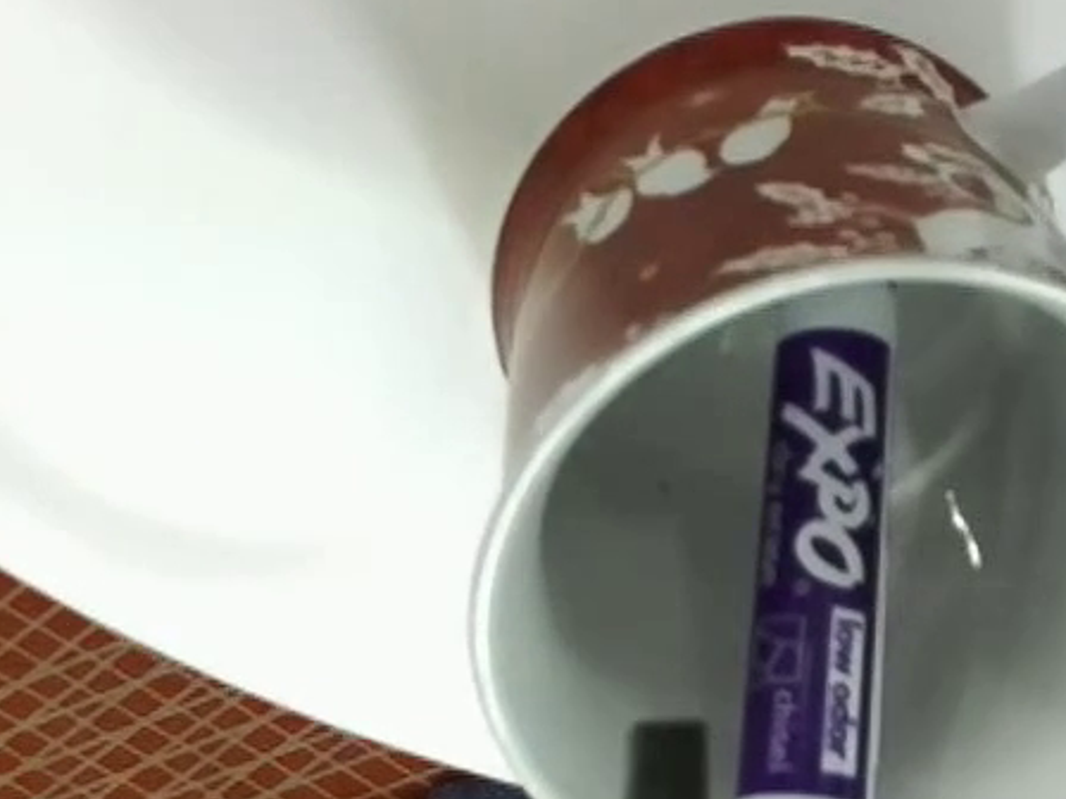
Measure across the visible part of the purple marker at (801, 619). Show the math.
Actual size ~ 1.6 cm
Edge pixels: (752, 618), (878, 623)
Size in the image = sqrt((878 - 752)**2 + (623 - 618)**2) = 126 px
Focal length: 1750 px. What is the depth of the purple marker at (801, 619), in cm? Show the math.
Depth = focal length * actual size / size in the image = 1750 * 1.6 / 126 = 22.2 cm
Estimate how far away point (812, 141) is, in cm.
21.3
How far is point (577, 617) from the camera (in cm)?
22.5
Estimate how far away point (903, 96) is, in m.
0.23
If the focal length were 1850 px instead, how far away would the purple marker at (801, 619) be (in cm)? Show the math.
Depth = focal length * actual size / size in the image = 1850 * 1.6 / 126 = 23.5 cm
